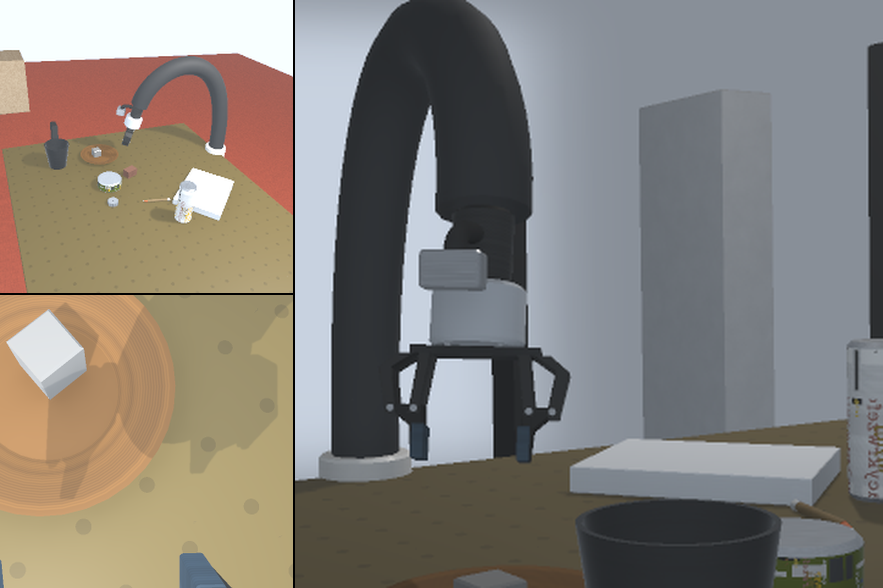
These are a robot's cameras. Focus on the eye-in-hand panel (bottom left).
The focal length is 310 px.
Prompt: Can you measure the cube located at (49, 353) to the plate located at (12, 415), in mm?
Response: About 47 mm

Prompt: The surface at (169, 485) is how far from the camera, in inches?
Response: About 7.4 in

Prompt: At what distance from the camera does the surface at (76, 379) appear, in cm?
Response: About 19.1 cm

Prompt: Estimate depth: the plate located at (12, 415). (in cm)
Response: About 18.1 cm

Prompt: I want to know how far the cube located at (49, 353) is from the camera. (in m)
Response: About 0.161 m

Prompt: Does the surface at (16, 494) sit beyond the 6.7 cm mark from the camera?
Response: Yes

